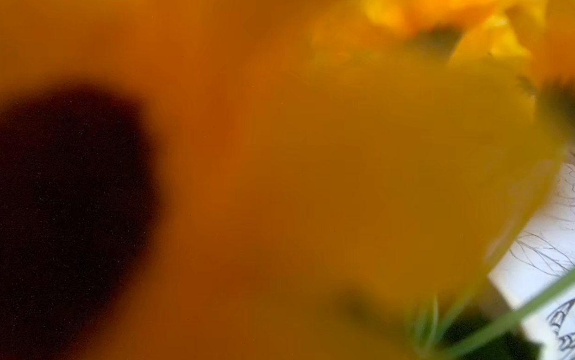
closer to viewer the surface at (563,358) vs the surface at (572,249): The surface at (563,358).
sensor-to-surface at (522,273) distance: 171 millimetres.
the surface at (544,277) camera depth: 172 millimetres.
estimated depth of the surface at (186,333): 76 millimetres.
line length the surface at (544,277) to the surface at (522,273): 15 millimetres.
